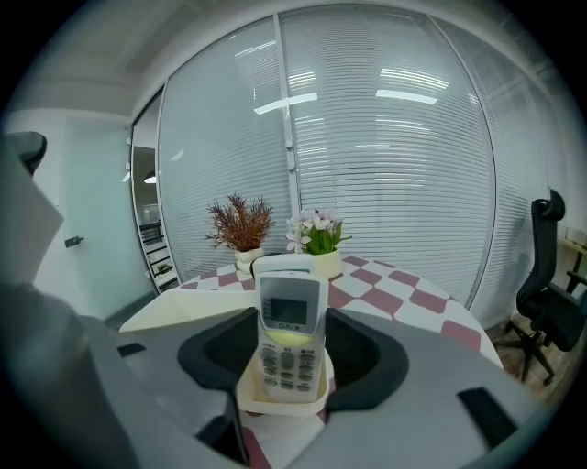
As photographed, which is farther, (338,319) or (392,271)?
(392,271)

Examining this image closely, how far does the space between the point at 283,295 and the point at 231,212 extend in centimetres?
39.8

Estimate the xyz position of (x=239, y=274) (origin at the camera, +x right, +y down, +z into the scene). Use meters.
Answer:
(-0.188, 0.125, 0.459)

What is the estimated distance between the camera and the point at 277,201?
60.3 cm

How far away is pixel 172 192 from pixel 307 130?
3.116 feet

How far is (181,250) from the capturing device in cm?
88.0

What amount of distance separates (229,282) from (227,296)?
261 millimetres

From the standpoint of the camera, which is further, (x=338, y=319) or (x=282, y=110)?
(x=282, y=110)

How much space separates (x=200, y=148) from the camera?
0.627 meters

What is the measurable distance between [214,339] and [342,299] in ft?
0.975

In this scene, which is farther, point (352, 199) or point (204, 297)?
point (352, 199)

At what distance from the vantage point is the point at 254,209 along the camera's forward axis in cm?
44.6

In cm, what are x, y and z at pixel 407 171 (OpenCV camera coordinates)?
(45.0, -26.5, 42.7)

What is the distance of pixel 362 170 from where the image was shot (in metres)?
0.478

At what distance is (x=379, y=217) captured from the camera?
19.89 inches

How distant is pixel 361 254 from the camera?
1.834ft

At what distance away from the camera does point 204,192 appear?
691mm

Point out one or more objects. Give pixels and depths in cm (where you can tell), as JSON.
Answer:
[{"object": "small cream holder", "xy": [275, 405]}, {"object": "grey screen", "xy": [289, 312], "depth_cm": 8.3}]
